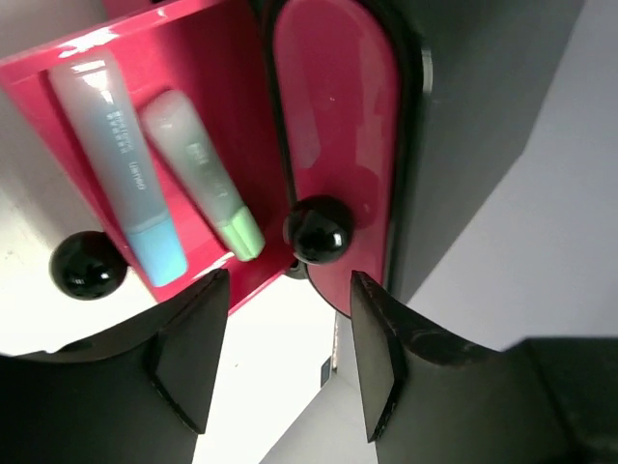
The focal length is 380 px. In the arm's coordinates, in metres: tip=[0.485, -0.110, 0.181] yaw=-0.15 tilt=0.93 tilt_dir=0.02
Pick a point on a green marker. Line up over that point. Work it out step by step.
Green marker: pixel (170, 120)
Going straight down, the gripper lands at: (170, 207)
Offset right in the image ~ 0.018 m
Offset up in the image ~ 0.035 m
Image right, in the arm's axes = (cos(yaw), sin(yaw)) = (cos(-0.15), sin(-0.15)) = (0.989, -0.149)
Image up, in the arm's axes = (-sin(yaw), cos(yaw)) = (0.149, 0.989)
Move = offset right * image right + offset up * image up = 0.018 * (0.989, -0.149) + 0.035 * (0.149, 0.989) = (0.023, 0.032) m
New position = tip + move = (0.485, -0.110) + (0.023, 0.032) = (0.508, -0.078) m
Length of the move = sqrt(0.023**2 + 0.032**2) = 0.039 m
Lined up before moving (within 0.02 m)? 0.039 >= 0.02, so no
